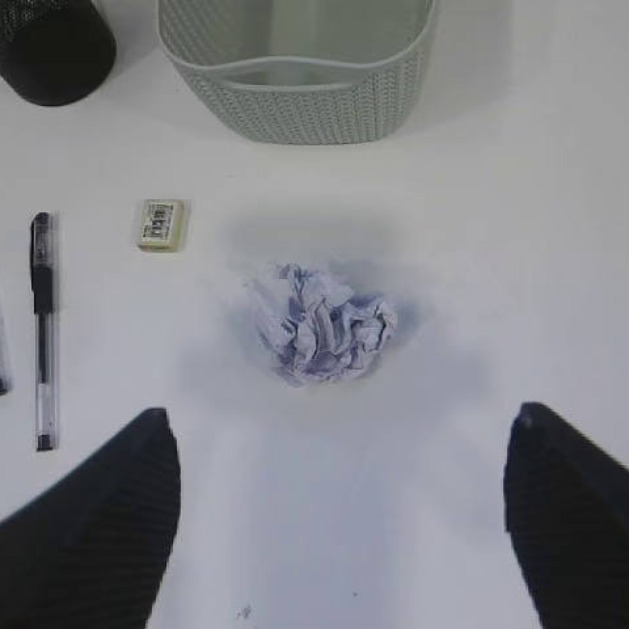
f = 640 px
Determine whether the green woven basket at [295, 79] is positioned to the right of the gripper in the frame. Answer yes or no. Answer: no
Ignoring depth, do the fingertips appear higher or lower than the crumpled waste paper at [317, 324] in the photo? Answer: lower
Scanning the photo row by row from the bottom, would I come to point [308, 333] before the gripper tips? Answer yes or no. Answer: no
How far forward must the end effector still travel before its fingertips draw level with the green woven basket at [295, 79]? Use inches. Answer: 9.7 inches
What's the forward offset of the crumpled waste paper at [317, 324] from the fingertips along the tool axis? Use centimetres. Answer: 19.0 centimetres
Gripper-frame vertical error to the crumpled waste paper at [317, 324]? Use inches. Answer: 3.1 inches down
